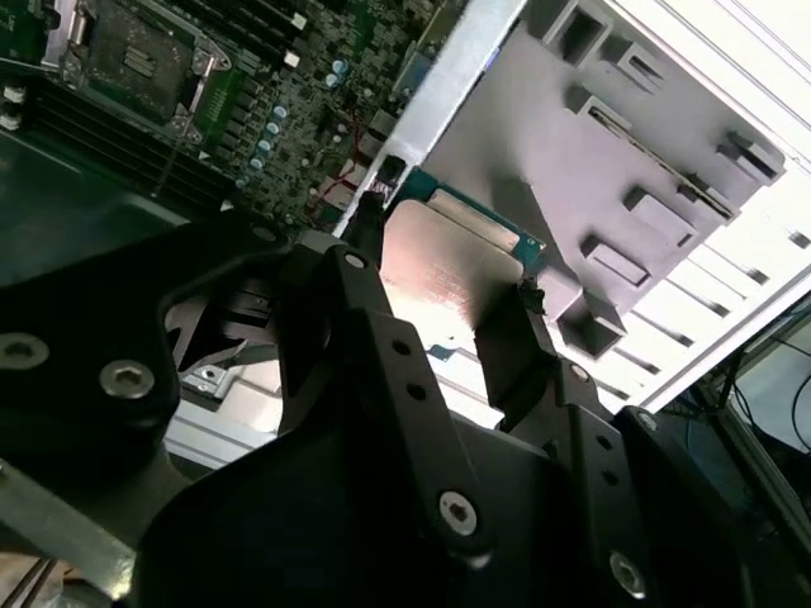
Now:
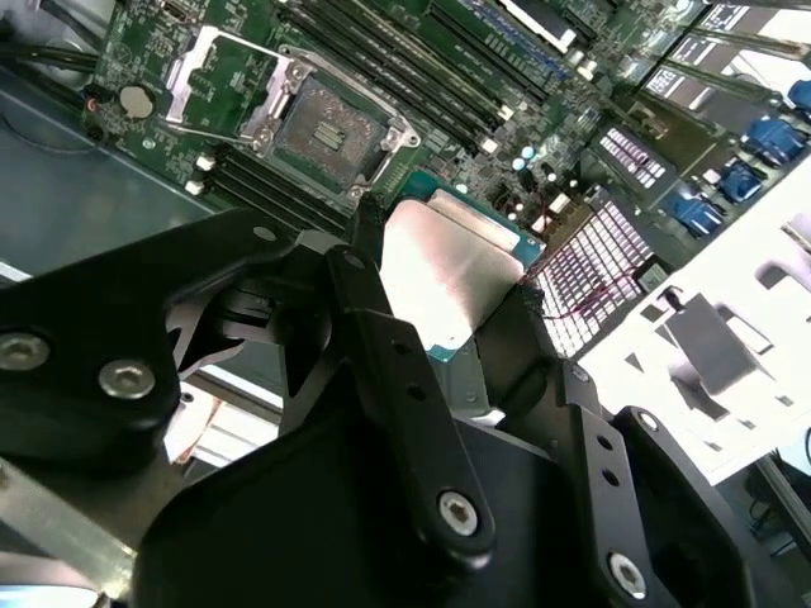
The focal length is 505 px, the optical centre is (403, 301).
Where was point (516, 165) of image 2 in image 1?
[330, 82]
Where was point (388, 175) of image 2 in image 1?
[208, 103]
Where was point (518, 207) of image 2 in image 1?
[341, 128]
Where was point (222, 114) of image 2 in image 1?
[27, 44]
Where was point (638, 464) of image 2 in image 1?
on the gripper
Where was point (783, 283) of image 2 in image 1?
[645, 203]
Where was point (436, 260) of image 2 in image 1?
moved
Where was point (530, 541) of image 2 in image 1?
on the gripper
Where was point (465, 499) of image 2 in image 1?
on the gripper
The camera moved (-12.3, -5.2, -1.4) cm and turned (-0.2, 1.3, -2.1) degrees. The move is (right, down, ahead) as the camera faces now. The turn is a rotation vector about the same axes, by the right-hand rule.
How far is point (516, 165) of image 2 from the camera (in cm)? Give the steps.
In image 1: (330, 82)
Lens distortion: small
Without the rotation = (330, 82) rotated by (0.2, -1.3, 2.1) degrees = (326, 76)
Shift in x = 326 - 516 = -190 px
Pixels from centre = 326 - 403 = -77 px
Depth = (focal length * move right - pixels from centre * move ahead) / shift = (505 * (-12.3) - (-77) * (-1.4)) / (-190) = (-6211.5 - 107.8) / (-190) = -6319.3 / (-190) = 33.3 cm
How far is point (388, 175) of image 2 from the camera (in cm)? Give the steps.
In image 1: (208, 103)
Lens distortion: small
Without the rotation = (208, 103) rotated by (0.2, -1.3, 2.1) degrees = (202, 92)
Shift in x = 202 - 388 = -186 px
Pixels from centre = 202 - 403 = -201 px
Depth = (focal length * move right - pixels from centre * move ahead) / shift = (505 * (-12.3) - (-201) * (-1.4)) / (-186) = (-6211.5 - 281.4) / (-186) = -6492.9 / (-186) = 34.9 cm
